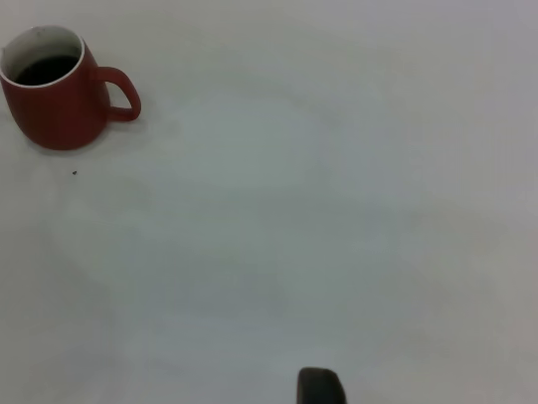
Compared to 17 cm, is the red cup at (56, 104) wider? True or false? Answer: False
Where along the depth axis is the red cup at (56, 104), counting from the camera? In cm, please. Answer: 54.4 cm
